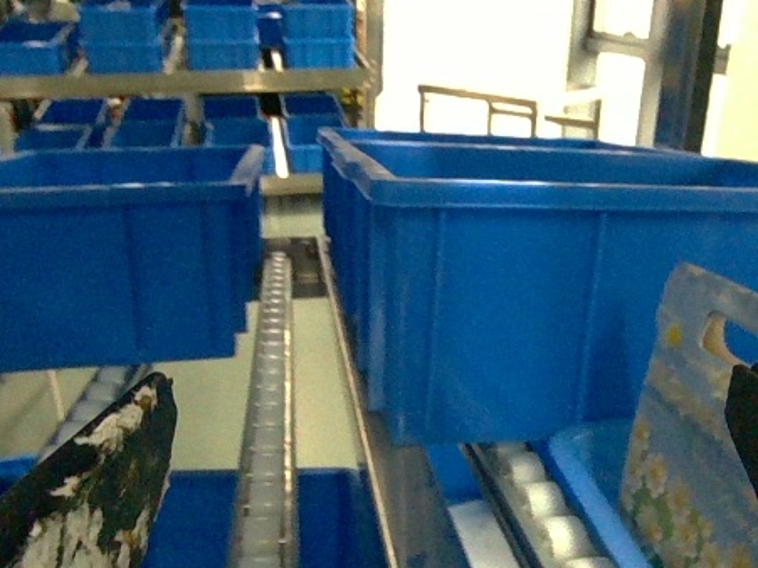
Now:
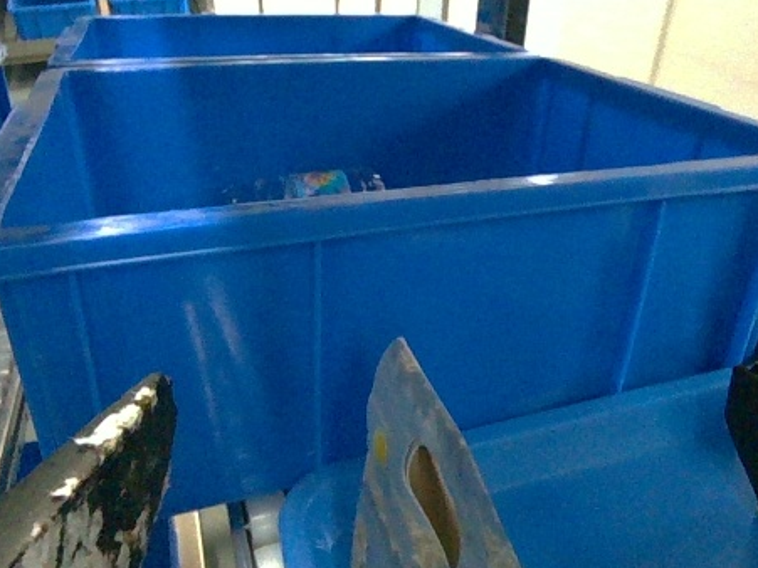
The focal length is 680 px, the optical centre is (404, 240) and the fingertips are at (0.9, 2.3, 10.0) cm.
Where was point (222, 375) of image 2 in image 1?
[521, 313]
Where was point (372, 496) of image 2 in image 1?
[656, 390]
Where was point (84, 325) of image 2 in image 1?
[442, 251]
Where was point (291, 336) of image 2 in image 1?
[575, 288]
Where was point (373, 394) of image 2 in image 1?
[659, 308]
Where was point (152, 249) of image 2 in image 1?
[496, 199]
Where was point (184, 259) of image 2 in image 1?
[515, 211]
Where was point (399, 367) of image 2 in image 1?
[688, 275]
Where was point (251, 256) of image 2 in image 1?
[557, 216]
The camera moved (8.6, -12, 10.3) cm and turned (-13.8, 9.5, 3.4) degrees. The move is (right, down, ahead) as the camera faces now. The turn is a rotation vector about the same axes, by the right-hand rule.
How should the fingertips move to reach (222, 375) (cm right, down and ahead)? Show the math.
In image 1: (521, 313)
Lens distortion: small
With the camera's turn undone = (521, 313) rotated by (13.8, -9.5, -3.4) degrees = (406, 145)
Shift in y = 145 - 375 = -230 px
Pixels from centre = 145 - 240 = -95 px
Depth = (focal length * move down - pixels from centre * move ahead) / shift = (680 * (-12) - (-95) * 10.3) / (-230) = (-8160 - (-978.5)) / (-230) = -7181.5 / (-230) = 31.2 cm
Right of the camera = (x - centre x) * depth / focal length = (222 - 404) * 31.2 / 680 = -8.4 cm
Down from the camera = (y - centre y) * depth / focal length = (375 - 240) * 31.2 / 680 = 6.2 cm
Offset = (right, down, depth) - fingertips = (-8.4, 6.2, 31.2) - (0.9, 2.3, 10.0) = (-9.3, 3.9, 21.2) cm
Between the fingers? no
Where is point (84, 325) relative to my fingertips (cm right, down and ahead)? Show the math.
In image 1: (442, 251)
Lens distortion: small
With the camera's turn undone = (442, 251) rotated by (13.8, -9.5, -3.4) degrees = (324, 85)
Shift in x = 324 - 84 = 240 px
Pixels from centre = 324 - 404 = -80 px
Depth = (focal length * move right - pixels from centre * move ahead) / shift = (680 * 8.6 - (-80) * 10.3) / 240 = (5848 - (-824)) / 240 = 6672 / 240 = 27.8 cm
Right of the camera = (x - centre x) * depth / focal length = (84 - 404) * 27.8 / 680 = -13.1 cm
Down from the camera = (y - centre y) * depth / focal length = (325 - 240) * 27.8 / 680 = 3.5 cm
Offset = (right, down, depth) - fingertips = (-13.1, 3.5, 27.8) - (0.9, 2.3, 10.0) = (-14.0, 1.2, 17.8) cm
Between the fingers? no
